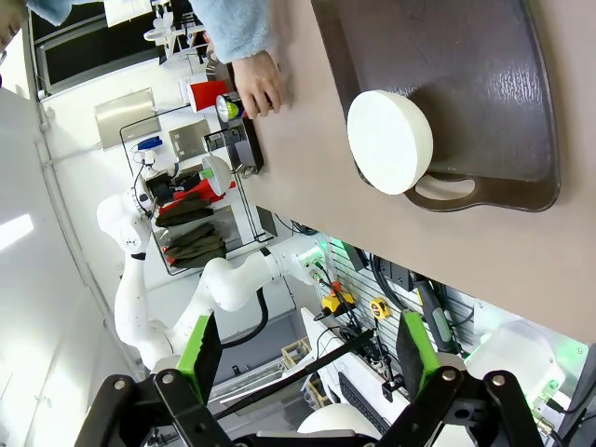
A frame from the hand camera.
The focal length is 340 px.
In this picture, how far from the camera is the spot at pixel [99, 137]? Use metres.
Answer:
3.101 m
In this picture, how far from the camera is the spot at pixel [83, 179]? Use metres.
Answer:
3.121 m
In this picture, how far from the camera is the spot at pixel [340, 249]? Use metres.
Answer:
0.982 m
